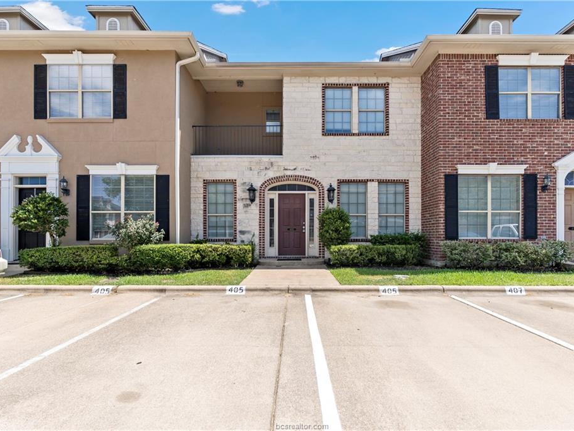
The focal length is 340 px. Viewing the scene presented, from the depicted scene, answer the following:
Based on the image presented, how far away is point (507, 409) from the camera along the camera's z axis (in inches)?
107

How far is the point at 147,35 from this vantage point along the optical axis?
954cm

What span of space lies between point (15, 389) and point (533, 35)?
13.0m

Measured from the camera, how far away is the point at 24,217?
8.89m

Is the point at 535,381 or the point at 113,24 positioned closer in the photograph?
the point at 535,381

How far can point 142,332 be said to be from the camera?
477cm

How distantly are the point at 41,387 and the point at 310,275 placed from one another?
20.1ft

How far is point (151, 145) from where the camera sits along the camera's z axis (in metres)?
10.1

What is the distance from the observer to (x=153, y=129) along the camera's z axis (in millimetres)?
10133

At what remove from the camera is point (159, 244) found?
31.1ft

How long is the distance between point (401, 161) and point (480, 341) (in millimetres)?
7801

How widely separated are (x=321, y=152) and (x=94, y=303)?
7.68m

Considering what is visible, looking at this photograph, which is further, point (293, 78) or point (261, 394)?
point (293, 78)

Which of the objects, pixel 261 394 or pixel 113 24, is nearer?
pixel 261 394

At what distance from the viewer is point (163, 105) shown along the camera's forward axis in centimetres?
1011

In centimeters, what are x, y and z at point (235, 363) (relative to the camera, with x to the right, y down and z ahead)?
(-56, 161, 370)

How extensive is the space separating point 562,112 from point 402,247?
20.4 feet

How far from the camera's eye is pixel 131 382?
10.9 feet

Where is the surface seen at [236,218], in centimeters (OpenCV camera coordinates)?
(-167, 12, 1135)

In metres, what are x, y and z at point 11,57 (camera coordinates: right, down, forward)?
(-8.11, -4.64, 10.30)

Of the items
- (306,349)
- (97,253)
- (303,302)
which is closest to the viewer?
(306,349)

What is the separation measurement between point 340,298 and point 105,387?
4360 mm

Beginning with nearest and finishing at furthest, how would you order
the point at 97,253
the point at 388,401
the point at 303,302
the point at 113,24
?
the point at 388,401, the point at 303,302, the point at 97,253, the point at 113,24
